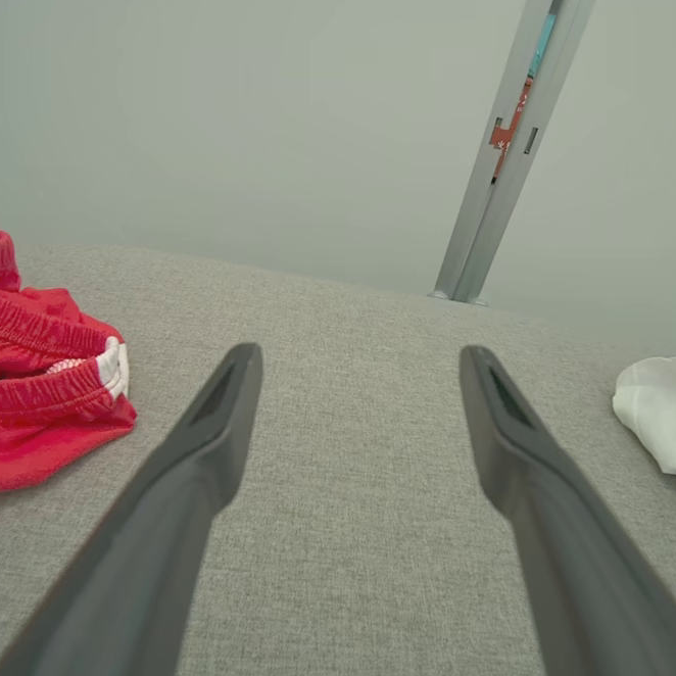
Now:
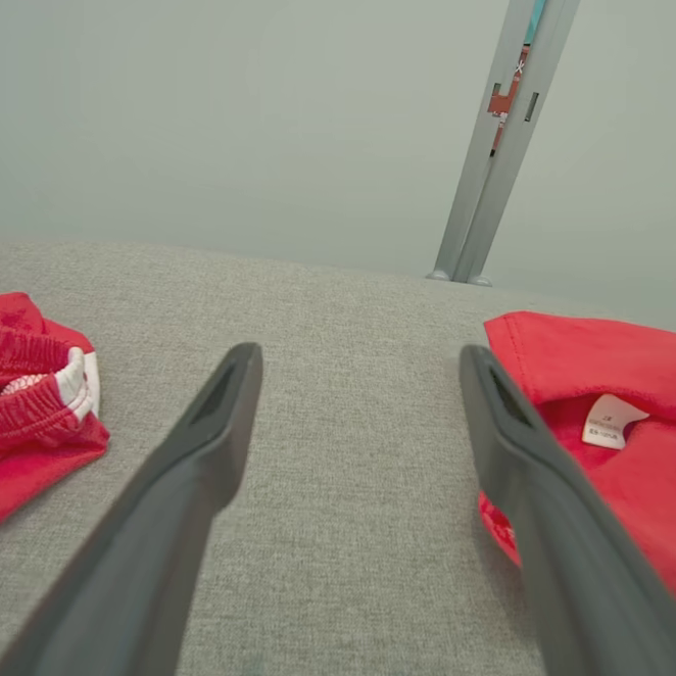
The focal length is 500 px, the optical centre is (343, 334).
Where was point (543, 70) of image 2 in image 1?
[543, 107]
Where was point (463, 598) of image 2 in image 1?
[438, 568]
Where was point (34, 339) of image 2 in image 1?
[76, 328]
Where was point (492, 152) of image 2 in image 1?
[493, 180]
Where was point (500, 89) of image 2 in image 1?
[502, 123]
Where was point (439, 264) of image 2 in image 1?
[439, 285]
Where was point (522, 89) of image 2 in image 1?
[522, 123]
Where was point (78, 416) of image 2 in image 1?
[112, 395]
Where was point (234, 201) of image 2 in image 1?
[247, 217]
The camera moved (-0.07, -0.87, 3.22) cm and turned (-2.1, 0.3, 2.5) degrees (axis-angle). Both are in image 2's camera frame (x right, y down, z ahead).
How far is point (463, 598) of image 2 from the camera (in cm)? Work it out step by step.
Same point in image 1: (438, 568)
Lens distortion: small
Without the rotation = (438, 568) rotated by (2.1, -0.3, -2.5) degrees = (443, 542)
Disparity in y = 542 − 598 = -56 px
Pixels from centre = 542 − 334 = 208 px
Depth = (focal length × move down − pixels from centre × move ahead) / disparity = (500 × (-0.87) − 208 × 3.22) / (-56) = (-435 − 669.76) / (-56) = -1104.76 / (-56) = 19.7 cm
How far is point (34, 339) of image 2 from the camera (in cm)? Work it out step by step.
Same point in image 1: (76, 328)
Lens distortion: small
Without the rotation = (76, 328) rotated by (2.1, -0.3, -2.5) degrees = (72, 321)
Disparity in x = 72 − 34 = 38 px
Pixels from centre = 72 − 343 = -271 px
Depth = (focal length × move right − pixels from centre × move ahead) / disparity = (500 × (-0.07) − (-271) × 3.22) / 38 = (-35 − (-872.62)) / 38 = 837.62 / 38 = 22.0 cm
